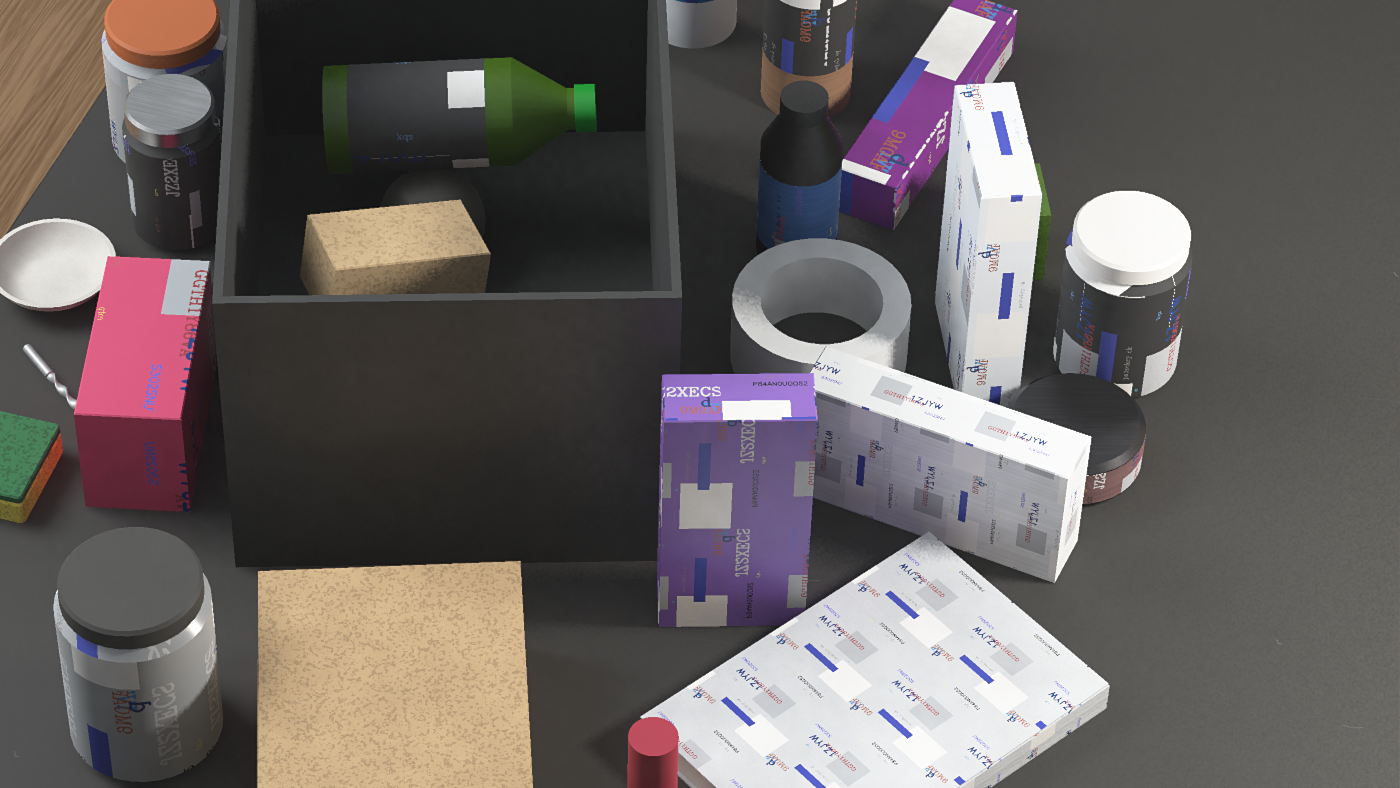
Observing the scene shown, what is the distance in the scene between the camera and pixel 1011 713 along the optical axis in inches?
91.32

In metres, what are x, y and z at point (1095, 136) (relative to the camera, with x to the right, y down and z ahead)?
(0.261, -0.170, 2.691)

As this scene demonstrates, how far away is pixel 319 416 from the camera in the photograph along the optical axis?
2.321 m

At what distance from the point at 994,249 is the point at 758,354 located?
0.170 metres

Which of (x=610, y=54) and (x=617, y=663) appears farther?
(x=610, y=54)

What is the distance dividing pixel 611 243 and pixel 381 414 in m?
0.328

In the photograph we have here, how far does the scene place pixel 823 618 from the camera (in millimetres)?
2366

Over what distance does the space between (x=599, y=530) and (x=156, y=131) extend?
0.387 m

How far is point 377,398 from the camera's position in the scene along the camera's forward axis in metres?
2.312

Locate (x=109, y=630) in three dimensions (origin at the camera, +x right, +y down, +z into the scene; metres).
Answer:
(-0.320, 0.128, 2.205)

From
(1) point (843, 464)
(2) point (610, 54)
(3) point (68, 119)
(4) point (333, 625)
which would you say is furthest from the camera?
(3) point (68, 119)

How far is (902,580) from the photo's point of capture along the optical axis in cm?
238.8

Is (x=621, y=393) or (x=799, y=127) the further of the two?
(x=799, y=127)

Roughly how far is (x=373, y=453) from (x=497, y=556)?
0.115 meters

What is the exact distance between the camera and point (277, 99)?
2.646 m

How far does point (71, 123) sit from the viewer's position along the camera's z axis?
3.971 metres

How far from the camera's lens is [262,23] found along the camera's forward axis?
8.526 feet
